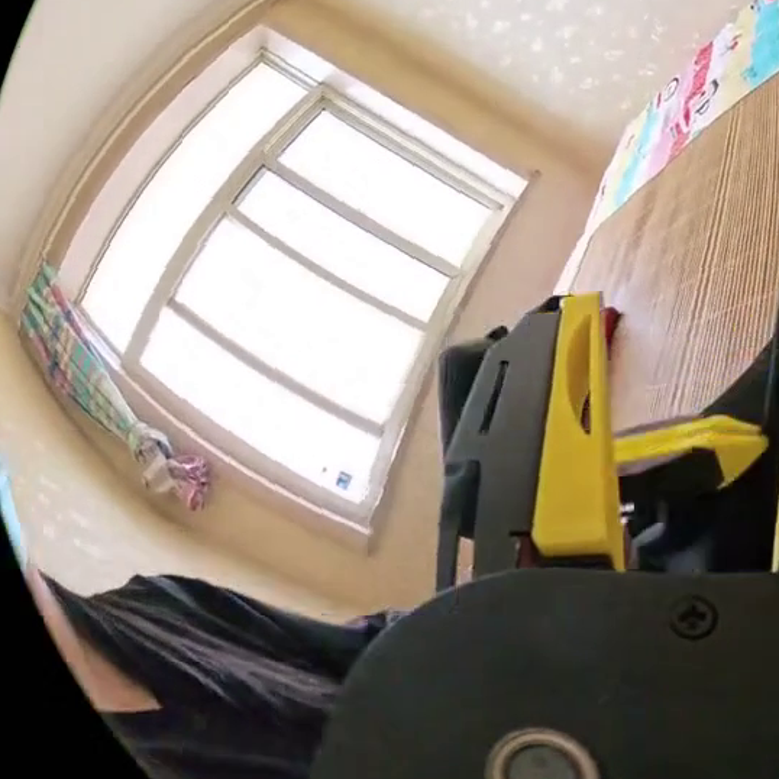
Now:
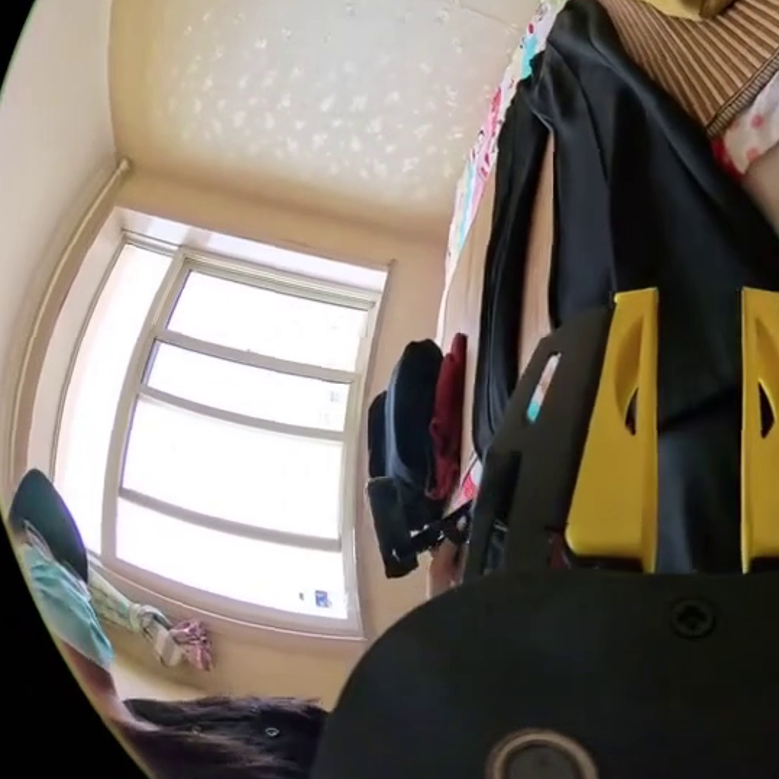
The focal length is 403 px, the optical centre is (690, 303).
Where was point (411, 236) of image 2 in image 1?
[564, 155]
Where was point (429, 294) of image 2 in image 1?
[564, 222]
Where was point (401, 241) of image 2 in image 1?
[552, 156]
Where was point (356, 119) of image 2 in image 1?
[548, 19]
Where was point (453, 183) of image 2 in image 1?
[627, 118]
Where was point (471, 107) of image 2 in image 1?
[673, 50]
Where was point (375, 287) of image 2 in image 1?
[510, 192]
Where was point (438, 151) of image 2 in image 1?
[622, 81]
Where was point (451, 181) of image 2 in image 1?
[625, 115]
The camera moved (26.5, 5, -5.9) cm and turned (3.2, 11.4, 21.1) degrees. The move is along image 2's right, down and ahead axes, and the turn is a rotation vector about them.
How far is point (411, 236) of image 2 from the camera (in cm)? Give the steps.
Same point in image 1: (564, 155)
Lens distortion: too large to triangulate
Estimated depth ≈ 195.5 cm
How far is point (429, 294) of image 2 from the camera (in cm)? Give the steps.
Same point in image 1: (564, 222)
Lens distortion: too large to triangulate
Estimated depth ≈ 193.1 cm
